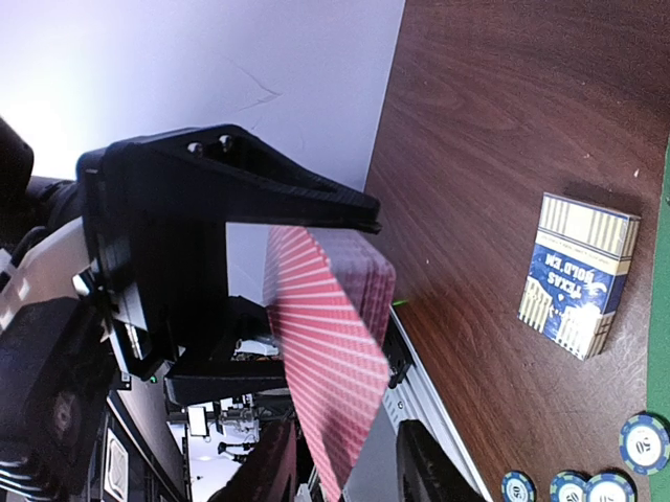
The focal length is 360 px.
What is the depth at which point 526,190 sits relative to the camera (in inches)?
9.57

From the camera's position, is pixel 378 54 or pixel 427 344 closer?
pixel 427 344

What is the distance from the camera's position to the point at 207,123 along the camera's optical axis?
0.48 metres

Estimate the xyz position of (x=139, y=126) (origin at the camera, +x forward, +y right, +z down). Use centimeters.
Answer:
(45.0, -29.9, -18.3)

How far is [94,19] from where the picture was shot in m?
0.33

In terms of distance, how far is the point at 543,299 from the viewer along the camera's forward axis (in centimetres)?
20.7

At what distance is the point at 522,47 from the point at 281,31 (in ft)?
1.09

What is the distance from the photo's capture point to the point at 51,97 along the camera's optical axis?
373 mm

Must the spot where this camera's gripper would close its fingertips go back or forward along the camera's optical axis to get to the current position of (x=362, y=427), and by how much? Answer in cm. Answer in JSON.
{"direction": "back", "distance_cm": 2.3}

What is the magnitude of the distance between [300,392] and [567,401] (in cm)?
20.3

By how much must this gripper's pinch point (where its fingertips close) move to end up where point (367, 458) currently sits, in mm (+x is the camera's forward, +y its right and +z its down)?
(444, 46, 306)

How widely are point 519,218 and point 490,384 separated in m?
0.15

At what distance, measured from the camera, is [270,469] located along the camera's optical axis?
2.61 inches

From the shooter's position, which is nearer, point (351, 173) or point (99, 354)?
point (99, 354)

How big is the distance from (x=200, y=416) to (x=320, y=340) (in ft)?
12.63

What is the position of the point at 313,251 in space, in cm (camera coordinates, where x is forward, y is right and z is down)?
(9.9, -0.7, 0.1)

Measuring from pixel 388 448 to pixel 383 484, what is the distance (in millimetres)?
81

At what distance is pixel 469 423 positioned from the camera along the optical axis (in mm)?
303

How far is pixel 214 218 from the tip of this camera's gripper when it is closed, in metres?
0.08

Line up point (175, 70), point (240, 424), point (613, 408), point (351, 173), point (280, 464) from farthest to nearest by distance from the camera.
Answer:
point (240, 424), point (351, 173), point (175, 70), point (613, 408), point (280, 464)

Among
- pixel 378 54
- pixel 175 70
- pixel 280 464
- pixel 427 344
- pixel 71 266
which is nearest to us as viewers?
pixel 280 464

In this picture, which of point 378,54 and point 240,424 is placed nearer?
point 378,54

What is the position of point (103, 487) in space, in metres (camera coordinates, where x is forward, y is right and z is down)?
(2.775, -2.710, 2.735)

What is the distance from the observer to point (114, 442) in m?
3.49

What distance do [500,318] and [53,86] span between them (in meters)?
0.64

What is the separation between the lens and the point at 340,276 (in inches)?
3.45

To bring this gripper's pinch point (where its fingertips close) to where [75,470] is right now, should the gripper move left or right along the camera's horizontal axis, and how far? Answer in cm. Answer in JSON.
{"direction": "left", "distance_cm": 7.0}
